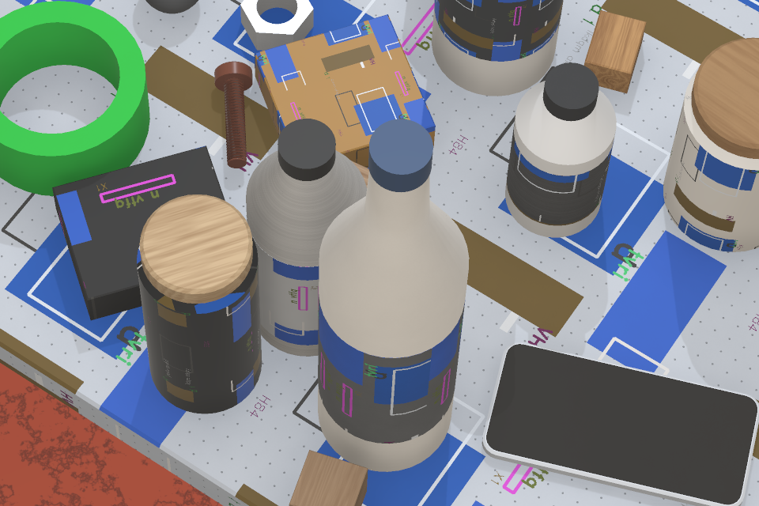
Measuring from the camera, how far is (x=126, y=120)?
5.009 feet

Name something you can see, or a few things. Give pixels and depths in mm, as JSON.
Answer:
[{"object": "block", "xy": [615, 50], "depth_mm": 1585}, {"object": "bottle", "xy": [390, 311], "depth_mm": 1310}]

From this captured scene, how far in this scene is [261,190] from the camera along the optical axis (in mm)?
1395

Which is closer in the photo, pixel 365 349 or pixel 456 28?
pixel 365 349

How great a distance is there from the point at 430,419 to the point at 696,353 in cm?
17.9

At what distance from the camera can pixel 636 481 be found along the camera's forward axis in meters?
1.473

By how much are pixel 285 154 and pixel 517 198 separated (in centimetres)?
22.0

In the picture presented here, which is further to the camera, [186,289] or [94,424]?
[94,424]

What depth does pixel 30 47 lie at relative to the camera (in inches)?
61.90

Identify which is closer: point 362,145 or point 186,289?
point 186,289

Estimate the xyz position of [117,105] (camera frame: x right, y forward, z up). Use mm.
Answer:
(-152, 1531, 86)

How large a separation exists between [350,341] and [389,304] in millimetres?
48

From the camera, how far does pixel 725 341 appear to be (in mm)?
1524

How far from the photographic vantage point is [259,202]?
1.396m

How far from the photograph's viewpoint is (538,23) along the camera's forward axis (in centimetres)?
153.4

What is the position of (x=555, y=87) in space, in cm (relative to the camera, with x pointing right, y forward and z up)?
(9.7, 145.4, 9.1)

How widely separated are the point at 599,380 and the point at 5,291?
0.346 m

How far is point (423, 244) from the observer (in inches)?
50.74
